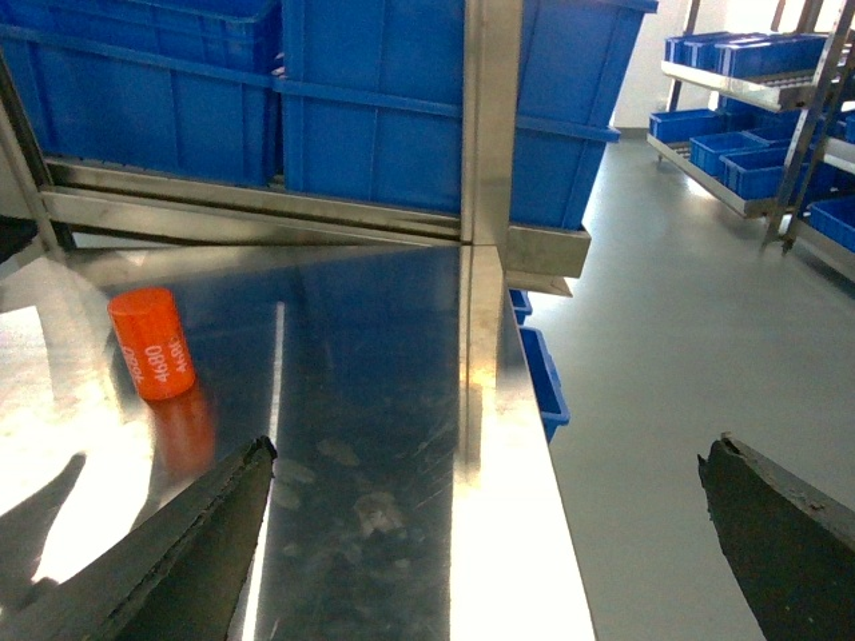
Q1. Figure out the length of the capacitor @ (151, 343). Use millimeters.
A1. 92 mm

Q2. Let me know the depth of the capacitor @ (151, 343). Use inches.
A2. 16.4 in

